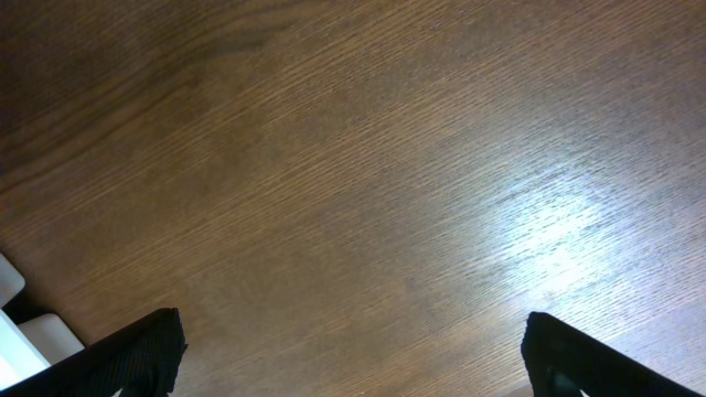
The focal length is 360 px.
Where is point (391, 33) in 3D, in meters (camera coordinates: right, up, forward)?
(0.023, 0.093, 0.202)

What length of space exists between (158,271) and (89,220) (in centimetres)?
5.4

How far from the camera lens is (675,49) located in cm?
20.6

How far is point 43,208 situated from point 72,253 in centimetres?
3.3

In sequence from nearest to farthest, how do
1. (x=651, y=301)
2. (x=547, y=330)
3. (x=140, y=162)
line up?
1. (x=547, y=330)
2. (x=140, y=162)
3. (x=651, y=301)

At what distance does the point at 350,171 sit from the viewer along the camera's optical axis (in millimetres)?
222

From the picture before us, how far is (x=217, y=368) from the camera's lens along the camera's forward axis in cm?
25.8

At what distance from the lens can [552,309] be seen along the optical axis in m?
0.25

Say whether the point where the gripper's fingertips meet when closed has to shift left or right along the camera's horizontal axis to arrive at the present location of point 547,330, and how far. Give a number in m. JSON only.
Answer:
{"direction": "right", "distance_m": 0.047}

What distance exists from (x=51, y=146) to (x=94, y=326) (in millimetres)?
126

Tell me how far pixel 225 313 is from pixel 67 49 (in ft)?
0.61

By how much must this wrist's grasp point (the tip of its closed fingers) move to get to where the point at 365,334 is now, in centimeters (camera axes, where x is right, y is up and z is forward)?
(1.1, -6.2, 15.7)

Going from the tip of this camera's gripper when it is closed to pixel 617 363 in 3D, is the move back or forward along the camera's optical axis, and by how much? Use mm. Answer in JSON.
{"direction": "back", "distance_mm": 30}

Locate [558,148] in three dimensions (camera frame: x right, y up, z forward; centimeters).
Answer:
(12.9, 3.0, 22.0)

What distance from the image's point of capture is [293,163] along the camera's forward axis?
8.68 inches

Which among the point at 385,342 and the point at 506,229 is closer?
the point at 506,229

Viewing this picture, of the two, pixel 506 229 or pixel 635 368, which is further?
pixel 506 229

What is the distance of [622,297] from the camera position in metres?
0.25

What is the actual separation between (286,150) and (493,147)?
0.417 feet

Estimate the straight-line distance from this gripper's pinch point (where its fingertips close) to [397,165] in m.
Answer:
0.14

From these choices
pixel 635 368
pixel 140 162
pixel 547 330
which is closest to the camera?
pixel 635 368

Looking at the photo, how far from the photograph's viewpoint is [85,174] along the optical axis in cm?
22.1

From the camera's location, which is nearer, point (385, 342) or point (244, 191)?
point (244, 191)

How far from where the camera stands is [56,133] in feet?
0.70

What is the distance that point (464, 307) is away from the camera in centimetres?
24.7

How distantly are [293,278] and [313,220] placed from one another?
44 mm

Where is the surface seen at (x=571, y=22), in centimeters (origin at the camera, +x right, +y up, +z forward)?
(12.6, 9.9, 20.2)
